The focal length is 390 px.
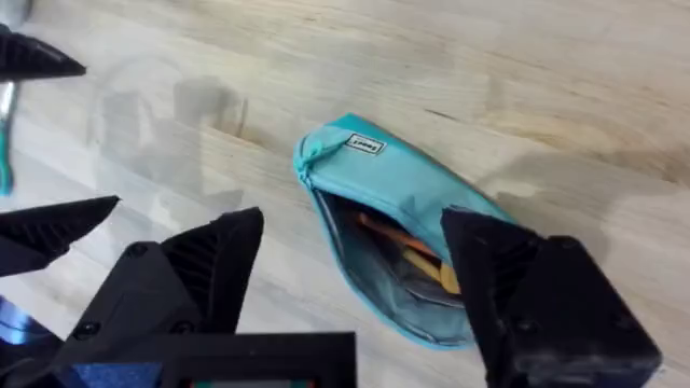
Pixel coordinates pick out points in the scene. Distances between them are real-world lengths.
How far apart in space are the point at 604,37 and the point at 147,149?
1.658 feet

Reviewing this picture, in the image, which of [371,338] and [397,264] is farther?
[371,338]

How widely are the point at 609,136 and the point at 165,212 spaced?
479mm

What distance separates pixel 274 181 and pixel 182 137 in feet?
0.46

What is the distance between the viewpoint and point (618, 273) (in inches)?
12.63

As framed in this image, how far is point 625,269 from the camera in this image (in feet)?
1.05

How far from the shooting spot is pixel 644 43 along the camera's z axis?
0.31 meters

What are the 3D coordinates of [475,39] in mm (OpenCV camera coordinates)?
(115, -136, 359)

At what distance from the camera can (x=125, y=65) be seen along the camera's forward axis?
0.52 meters

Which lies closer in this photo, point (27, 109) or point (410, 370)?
point (410, 370)

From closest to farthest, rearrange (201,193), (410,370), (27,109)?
(410,370) → (201,193) → (27,109)

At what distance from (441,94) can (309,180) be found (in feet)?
0.51

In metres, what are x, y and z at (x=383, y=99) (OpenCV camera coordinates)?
(0.033, -0.088, 0.391)

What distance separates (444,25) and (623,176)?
202mm

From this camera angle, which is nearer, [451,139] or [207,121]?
[451,139]

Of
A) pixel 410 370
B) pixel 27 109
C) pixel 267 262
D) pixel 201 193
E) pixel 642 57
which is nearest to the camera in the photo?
pixel 642 57

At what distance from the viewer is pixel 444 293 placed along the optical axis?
33.4cm

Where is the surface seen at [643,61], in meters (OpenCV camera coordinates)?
(0.234, -0.101, 0.314)

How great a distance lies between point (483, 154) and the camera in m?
0.36

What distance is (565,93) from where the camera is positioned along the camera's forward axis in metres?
0.33

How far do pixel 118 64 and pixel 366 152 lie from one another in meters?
0.39

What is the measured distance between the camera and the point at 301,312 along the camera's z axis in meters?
0.42

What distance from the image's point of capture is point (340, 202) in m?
0.33
